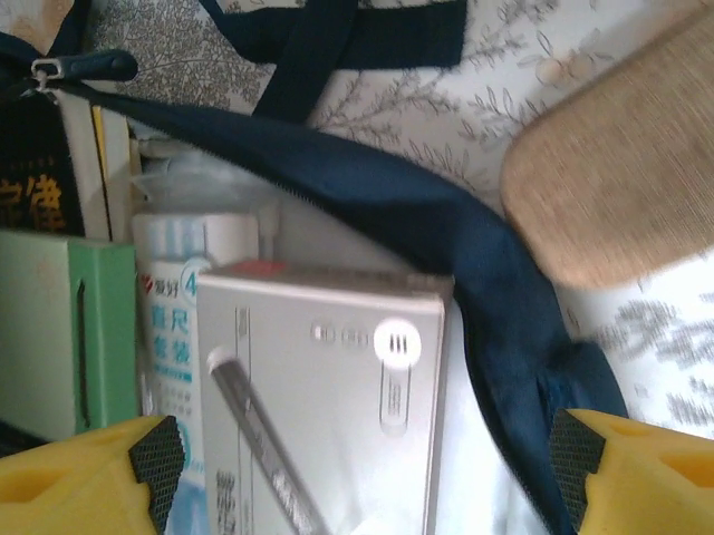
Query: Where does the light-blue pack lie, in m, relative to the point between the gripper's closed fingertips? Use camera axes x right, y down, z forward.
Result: [-0.087, -0.010, 0.105]
